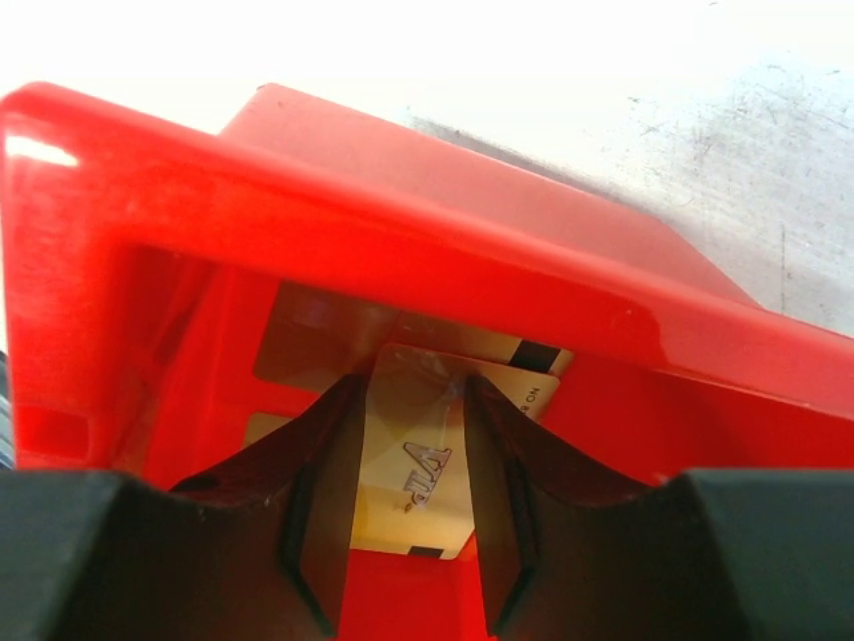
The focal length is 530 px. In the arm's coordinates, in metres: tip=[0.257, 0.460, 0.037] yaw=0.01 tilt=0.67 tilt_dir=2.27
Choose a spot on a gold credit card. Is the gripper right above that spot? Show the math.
Gold credit card: pixel (414, 500)
Where the gripper would land: (413, 384)
Offset right in the image ≈ 0.002 m
Offset up in the image ≈ -0.038 m
Image right, in the arm's axes = (cos(yaw), sin(yaw)) = (cos(0.01), sin(0.01)) = (1.000, 0.010)
Image up, in the arm's axes = (-sin(yaw), cos(yaw)) = (-0.010, 1.000)
Move = offset right × image right + offset up × image up = 0.002 × (1.000, 0.010) + (-0.038) × (-0.010, 1.000) = (0.002, -0.038) m
Target = tip + move = (0.257, 0.460) + (0.002, -0.038) = (0.259, 0.422) m
Distance to move = √(0.002² + (-0.038)²) = 0.038 m
Lined up (within 0.02 m)? 0.038 ≥ 0.02, so no
